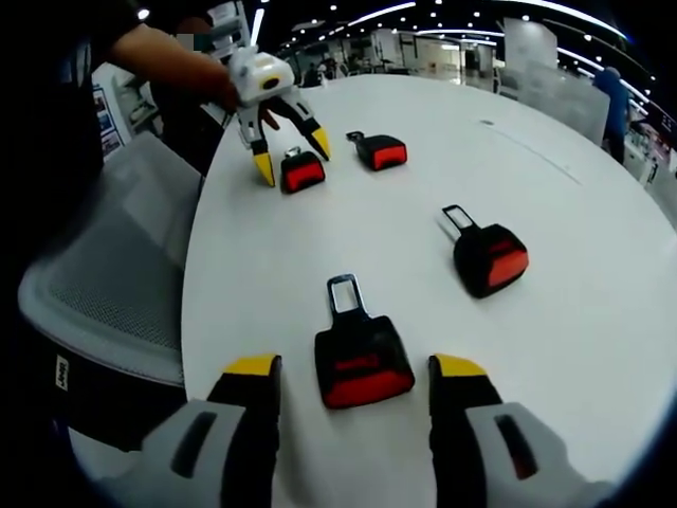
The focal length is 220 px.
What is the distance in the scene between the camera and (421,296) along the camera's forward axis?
0.150 m

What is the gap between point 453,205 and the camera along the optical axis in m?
0.185

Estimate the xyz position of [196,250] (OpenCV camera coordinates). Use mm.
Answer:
(-189, -12, 233)

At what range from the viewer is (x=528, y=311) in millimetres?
123

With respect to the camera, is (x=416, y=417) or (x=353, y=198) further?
(x=353, y=198)

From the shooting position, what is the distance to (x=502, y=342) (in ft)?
0.380

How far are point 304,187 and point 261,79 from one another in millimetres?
156

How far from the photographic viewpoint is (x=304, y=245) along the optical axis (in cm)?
20.1

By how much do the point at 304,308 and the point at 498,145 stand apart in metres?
0.394

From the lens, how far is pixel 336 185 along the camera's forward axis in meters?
0.255

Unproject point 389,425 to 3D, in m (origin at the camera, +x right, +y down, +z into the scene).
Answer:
(0.025, 0.096, 0.101)

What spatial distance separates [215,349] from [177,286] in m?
0.132

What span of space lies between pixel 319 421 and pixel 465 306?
0.403 feet

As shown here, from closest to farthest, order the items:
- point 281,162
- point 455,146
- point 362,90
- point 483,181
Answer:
point 483,181 < point 281,162 < point 455,146 < point 362,90

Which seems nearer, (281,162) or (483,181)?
(483,181)

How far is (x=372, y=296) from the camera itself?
0.157 metres

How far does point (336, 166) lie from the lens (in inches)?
11.27

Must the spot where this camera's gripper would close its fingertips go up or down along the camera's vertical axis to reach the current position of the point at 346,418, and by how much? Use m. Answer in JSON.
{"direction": "down", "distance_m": 0.032}

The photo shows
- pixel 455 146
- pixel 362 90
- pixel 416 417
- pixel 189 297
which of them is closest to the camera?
pixel 416 417

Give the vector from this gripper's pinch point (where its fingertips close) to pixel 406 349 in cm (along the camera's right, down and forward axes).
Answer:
(3.4, -0.5, 0.4)

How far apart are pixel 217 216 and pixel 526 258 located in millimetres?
348

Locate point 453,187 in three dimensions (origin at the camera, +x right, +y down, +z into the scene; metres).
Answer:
(0.118, -0.080, 0.220)

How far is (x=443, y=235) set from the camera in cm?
18.1

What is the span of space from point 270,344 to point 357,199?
6.50 inches

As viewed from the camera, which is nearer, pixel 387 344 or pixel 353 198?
pixel 387 344

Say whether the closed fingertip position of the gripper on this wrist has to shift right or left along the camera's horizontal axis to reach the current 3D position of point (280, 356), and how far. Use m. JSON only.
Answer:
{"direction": "left", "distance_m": 0.047}

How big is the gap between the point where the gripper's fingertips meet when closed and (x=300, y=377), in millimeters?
37
